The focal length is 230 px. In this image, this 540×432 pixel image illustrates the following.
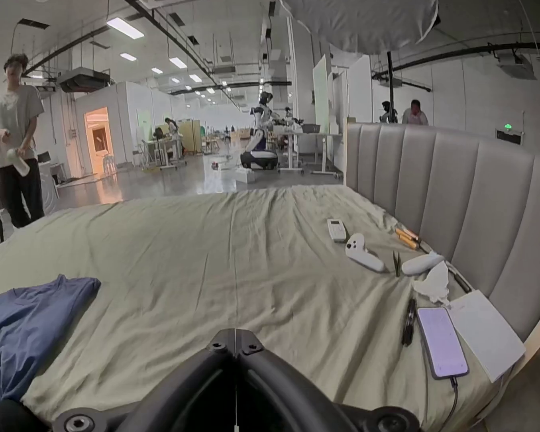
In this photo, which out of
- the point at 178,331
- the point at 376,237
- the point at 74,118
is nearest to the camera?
the point at 178,331

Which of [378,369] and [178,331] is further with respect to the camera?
[178,331]

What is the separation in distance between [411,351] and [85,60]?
822.2 cm

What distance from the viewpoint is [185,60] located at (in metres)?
5.745

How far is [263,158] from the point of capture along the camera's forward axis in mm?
4099

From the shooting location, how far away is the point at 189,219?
816mm

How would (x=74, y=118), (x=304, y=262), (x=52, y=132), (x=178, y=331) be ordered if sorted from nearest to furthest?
(x=178, y=331) → (x=304, y=262) → (x=52, y=132) → (x=74, y=118)

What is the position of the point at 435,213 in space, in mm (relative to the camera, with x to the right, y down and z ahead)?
(491, -19, 561)

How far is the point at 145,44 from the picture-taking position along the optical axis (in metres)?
4.726

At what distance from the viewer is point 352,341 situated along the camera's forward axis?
0.321 metres

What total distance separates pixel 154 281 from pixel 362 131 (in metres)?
1.005

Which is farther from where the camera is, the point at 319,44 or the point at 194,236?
the point at 319,44

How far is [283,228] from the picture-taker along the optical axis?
0.728m

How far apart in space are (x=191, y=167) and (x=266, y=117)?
208.2 centimetres

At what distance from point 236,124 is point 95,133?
14.751ft

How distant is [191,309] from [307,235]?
0.408m

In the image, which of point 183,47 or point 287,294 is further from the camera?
point 183,47

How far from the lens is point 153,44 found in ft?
15.946

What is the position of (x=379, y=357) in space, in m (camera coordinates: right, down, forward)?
(0.181, 0.214, 0.286)

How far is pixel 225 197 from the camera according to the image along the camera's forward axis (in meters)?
1.062

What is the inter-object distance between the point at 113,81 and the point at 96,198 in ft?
15.610

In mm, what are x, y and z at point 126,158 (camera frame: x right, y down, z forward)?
(-4164, -1812, 5685)

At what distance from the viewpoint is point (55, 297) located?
0.355 metres
